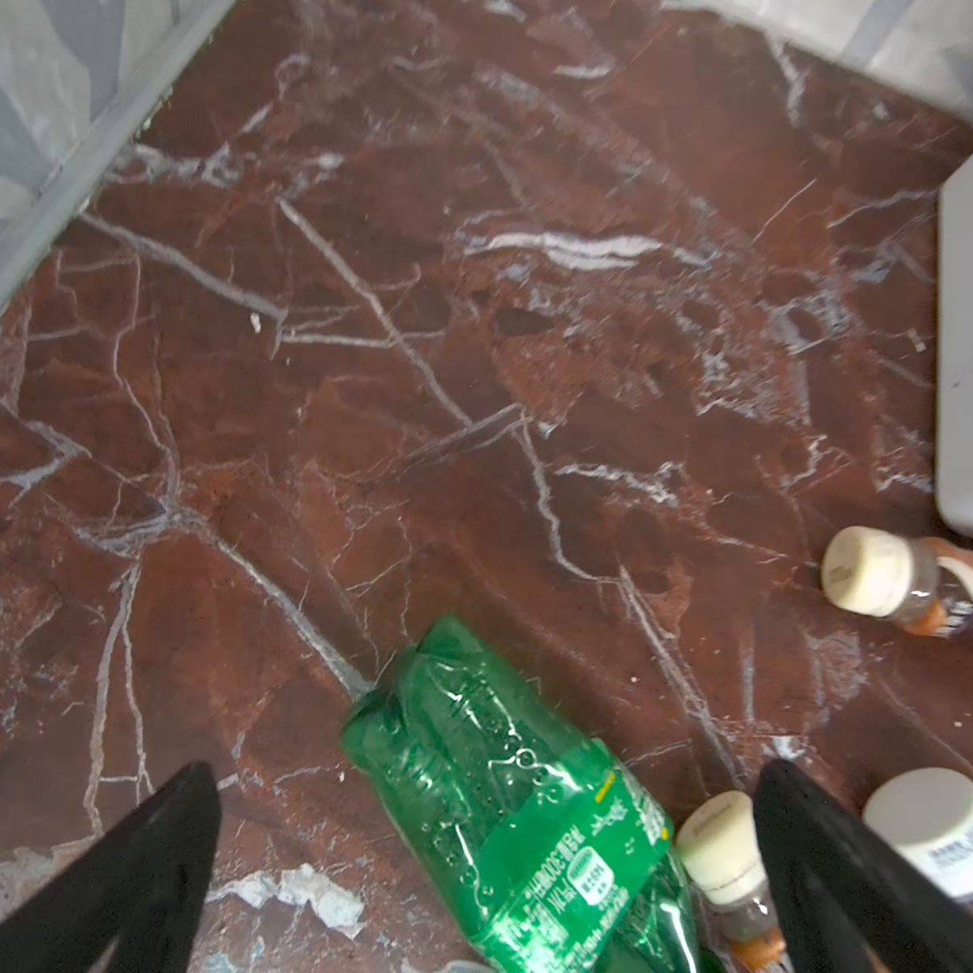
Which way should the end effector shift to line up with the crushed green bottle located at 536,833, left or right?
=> Right.
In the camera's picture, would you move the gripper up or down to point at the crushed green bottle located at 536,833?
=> Down.
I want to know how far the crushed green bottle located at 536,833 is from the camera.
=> 16.9 centimetres.
